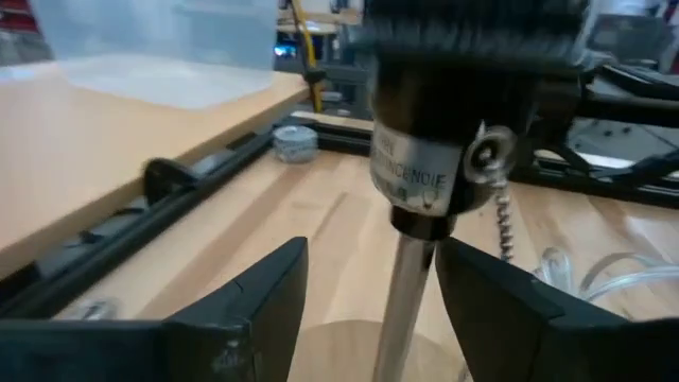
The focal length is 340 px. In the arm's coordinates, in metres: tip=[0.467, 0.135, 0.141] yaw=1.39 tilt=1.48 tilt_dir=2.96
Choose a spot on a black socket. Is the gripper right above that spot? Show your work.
Black socket: at (467, 138)
Spot straight below the gripper: (373, 253)
Gap right in the picture ≈ 0.018 m
Gap up in the picture ≈ -0.014 m (measured in the arm's xy plane; from this camera angle, the point appears above the landing spot)
Picture right, in the arm's axes = (cos(yaw), sin(yaw)) = (cos(1.39), sin(1.39)) = (0.180, 0.984)
Picture up, in the arm's axes = (-sin(yaw), cos(yaw)) = (-0.984, 0.180)
Move = gap right · picture right + gap up · picture up = 0.018 · (0.180, 0.984) + (-0.014) · (-0.984, 0.180) = (0.017, 0.015) m
Target = tip + move = (0.467, 0.135) + (0.017, 0.015) = (0.484, 0.150) m
Length of the move = √(0.017² + 0.015²) = 0.023 m
Lined up (within 0.02 m)? 0.023 ≥ 0.02, so no
